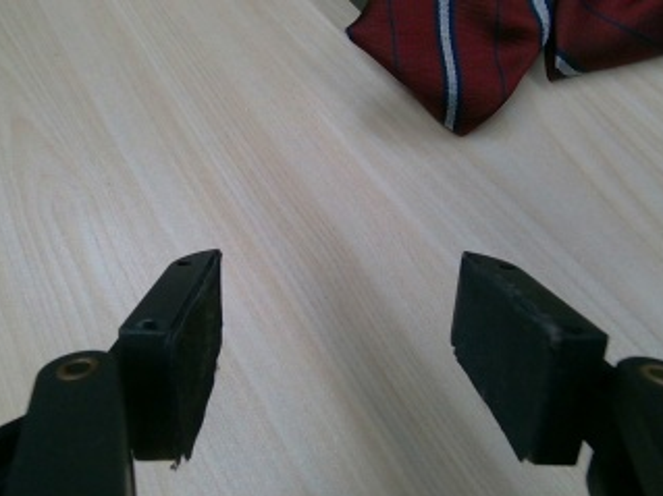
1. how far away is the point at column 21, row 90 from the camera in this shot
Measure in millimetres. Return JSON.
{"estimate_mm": 208}
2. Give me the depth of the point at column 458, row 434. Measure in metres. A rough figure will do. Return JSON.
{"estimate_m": 0.15}
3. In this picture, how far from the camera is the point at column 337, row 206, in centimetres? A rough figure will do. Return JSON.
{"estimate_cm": 18}
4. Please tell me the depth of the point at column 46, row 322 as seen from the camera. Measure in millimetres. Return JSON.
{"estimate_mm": 174}
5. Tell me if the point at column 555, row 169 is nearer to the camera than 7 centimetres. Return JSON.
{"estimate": false}
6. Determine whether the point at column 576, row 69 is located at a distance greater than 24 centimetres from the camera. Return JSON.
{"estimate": false}
